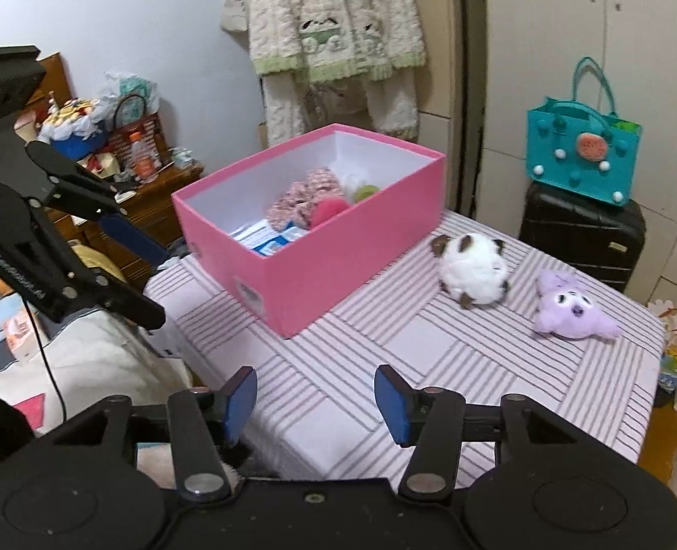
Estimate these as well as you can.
[request] Where along the depth axis is the point at (154, 34), counting from the camera?
[reply] approx. 111.0 cm
[request] Distance, the point at (185, 310) to the point at (116, 101)?
[reply] approx. 106.8 cm
[request] How far is the point at (116, 101) from me, looking through this camera?
[reply] approx. 104.1 cm
[request] Of the point at (461, 171) and the point at (72, 286), which is a longer way from the camera?
[reply] the point at (461, 171)
[request] Kindly provide the distance between the point at (72, 286) and the point at (331, 337).
[reply] approx. 27.2 cm
[request] What is the true 3D distance from the point at (574, 203) to the point at (461, 171)?
[reply] approx. 33.0 cm
[request] Quick one: depth of the point at (185, 310)?
[reply] approx. 42.6 cm
